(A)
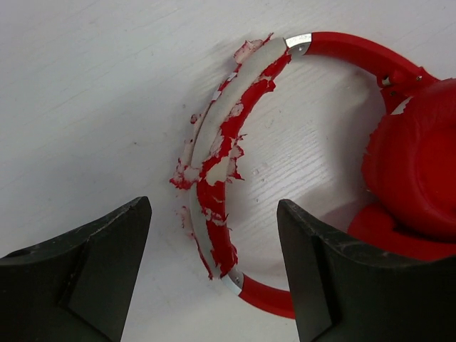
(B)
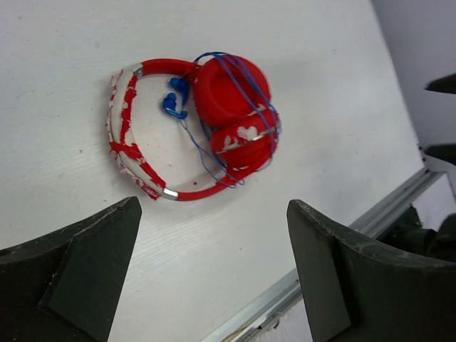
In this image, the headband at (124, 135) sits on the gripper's left.
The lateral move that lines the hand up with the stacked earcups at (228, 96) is 10 millimetres right.
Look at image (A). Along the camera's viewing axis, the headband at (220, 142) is 145 millimetres out.
